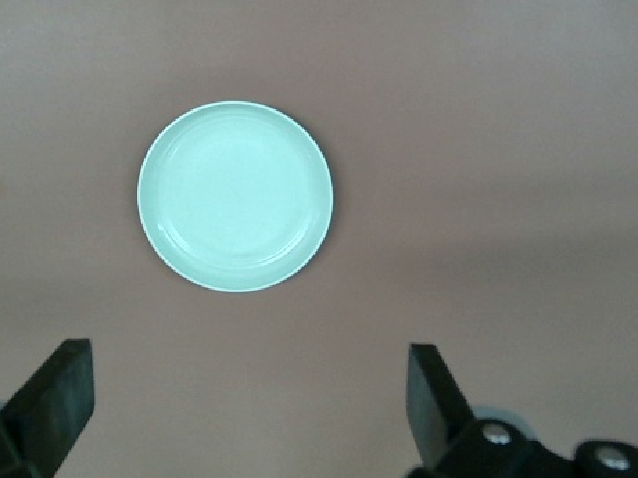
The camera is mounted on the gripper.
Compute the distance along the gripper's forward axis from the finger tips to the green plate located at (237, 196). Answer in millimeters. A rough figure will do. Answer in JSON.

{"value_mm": 403}

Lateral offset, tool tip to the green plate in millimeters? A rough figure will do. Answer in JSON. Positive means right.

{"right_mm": -41}

